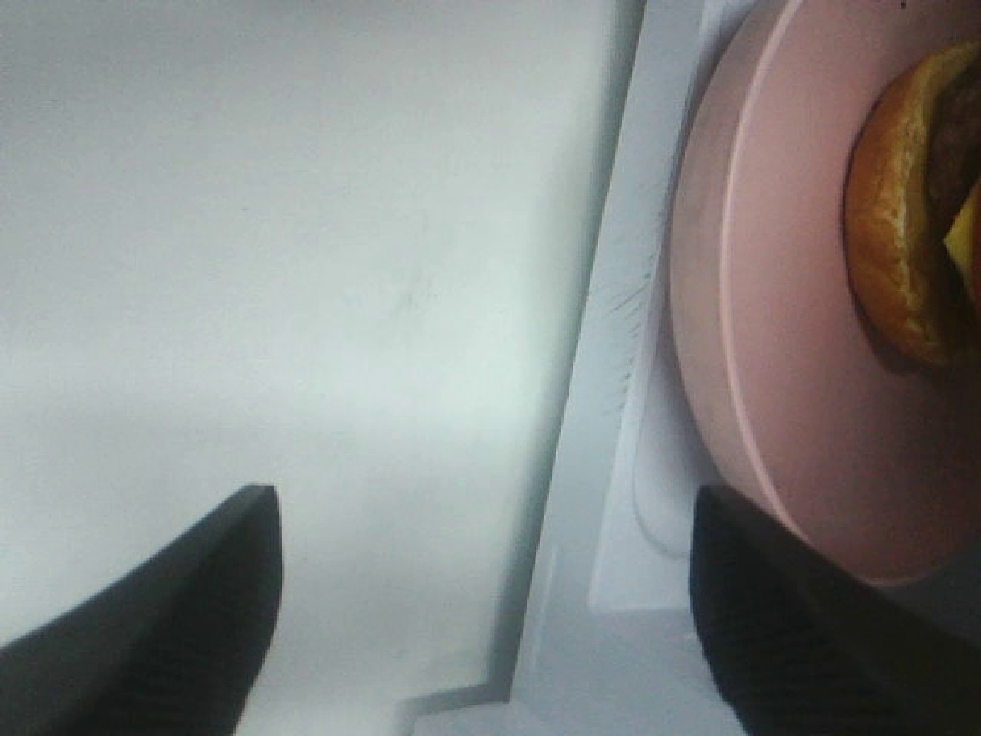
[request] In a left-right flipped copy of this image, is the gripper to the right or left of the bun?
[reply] right
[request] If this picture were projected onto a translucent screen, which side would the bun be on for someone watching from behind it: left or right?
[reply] left
